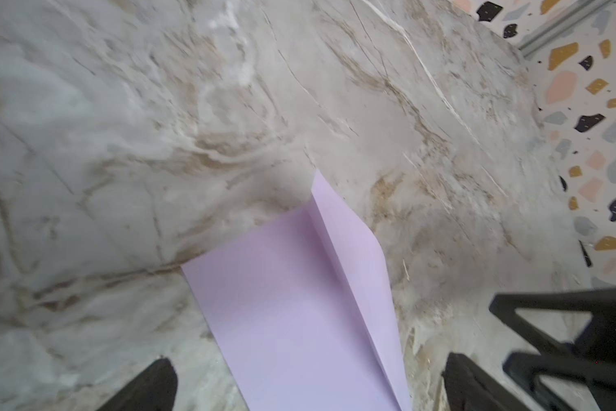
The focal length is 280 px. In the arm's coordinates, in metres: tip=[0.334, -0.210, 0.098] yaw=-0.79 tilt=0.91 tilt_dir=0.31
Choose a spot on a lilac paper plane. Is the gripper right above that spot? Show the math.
Lilac paper plane: at (293, 294)
Spot straight below the gripper: (233, 350)
Error right in the picture ≈ 0.039 m
Error up in the picture ≈ 0.032 m
Picture right, in the arm's axes = (cos(yaw), sin(yaw)) = (cos(-0.79), sin(-0.79)) = (0.704, -0.710)
Picture up, in the arm's axes = (-sin(yaw), cos(yaw)) = (0.710, 0.704)
Move = error right × picture right + error up × picture up = 0.039 × (0.704, -0.710) + 0.032 × (0.710, 0.704) = (0.050, -0.005) m
Target = tip + move = (0.334, -0.210) + (0.050, -0.005) = (0.384, -0.215) m
Distance to move = √(0.050² + (-0.005)²) = 0.050 m
Lined up (within 0.02 m)? 0.050 ≥ 0.02, so no
